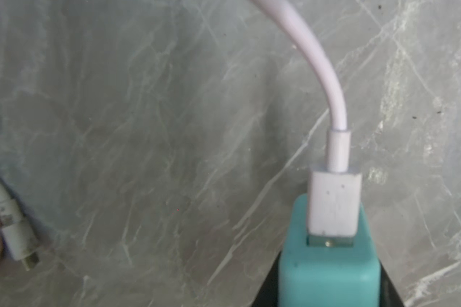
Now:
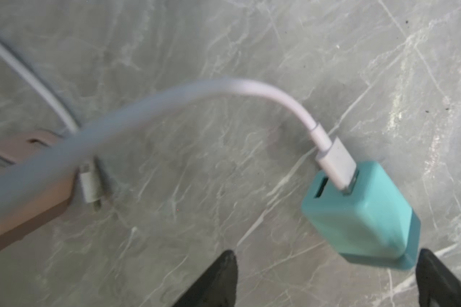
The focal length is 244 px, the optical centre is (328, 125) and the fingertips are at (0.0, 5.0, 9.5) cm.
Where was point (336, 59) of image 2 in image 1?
[294, 63]
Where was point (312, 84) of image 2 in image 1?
[267, 96]
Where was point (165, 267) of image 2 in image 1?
out of view
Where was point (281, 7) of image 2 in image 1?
[213, 1]
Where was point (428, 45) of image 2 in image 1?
[410, 35]
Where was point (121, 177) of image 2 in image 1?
[57, 223]
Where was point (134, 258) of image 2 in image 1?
out of view
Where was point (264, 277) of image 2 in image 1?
out of view
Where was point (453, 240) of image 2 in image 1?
[454, 259]
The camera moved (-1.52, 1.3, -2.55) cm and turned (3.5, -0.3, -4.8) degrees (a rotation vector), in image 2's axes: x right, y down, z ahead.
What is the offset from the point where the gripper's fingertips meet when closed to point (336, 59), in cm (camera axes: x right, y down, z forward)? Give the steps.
In image 1: (294, 63)
Lens distortion: small
With the camera's turn undone = (294, 63) rotated by (-3.5, 0.3, 4.8) degrees = (300, 76)
Shift in x = 300 - 336 = -36 px
Pixels from centre = 300 - 328 = -28 px
Depth = (focal length * move right - pixels from centre * move ahead) / shift = (244 * (-1.52) - (-28) * (-2.55)) / (-36) = (-370.88 - 71.4) / (-36) = -442.28 / (-36) = 12.3 cm
Right of the camera ~ 0.4 cm
Down from the camera ~ -3.1 cm
Offset = (right, down, depth) - fingertips = (0.4, -3.1, 12.3) - (0.0, 5.0, 9.5) = (0.4, -8.1, 2.8) cm
Between the fingers? no
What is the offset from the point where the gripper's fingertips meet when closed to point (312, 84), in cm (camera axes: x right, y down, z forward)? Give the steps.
In image 1: (267, 96)
Lens distortion: small
With the camera's turn undone = (267, 96) rotated by (-3.5, 0.3, 4.8) degrees = (271, 106)
Shift in x = 271 - 312 = -41 px
Pixels from centre = 271 - 328 = -57 px
Depth = (focal length * move right - pixels from centre * move ahead) / shift = (244 * (-1.52) - (-57) * (-2.55)) / (-41) = (-370.88 - 145.35) / (-41) = -516.23 / (-41) = 12.6 cm
Right of the camera = (x - centre x) * depth / focal length = (312 - 328) * 12.6 / 244 = -0.8 cm
Down from the camera = (y - centre y) * depth / focal length = (84 - 125) * 12.6 / 244 = -2.1 cm
Offset = (right, down, depth) - fingertips = (-0.8, -2.1, 12.6) - (0.0, 5.0, 9.5) = (-0.8, -7.1, 3.1) cm
Between the fingers? no
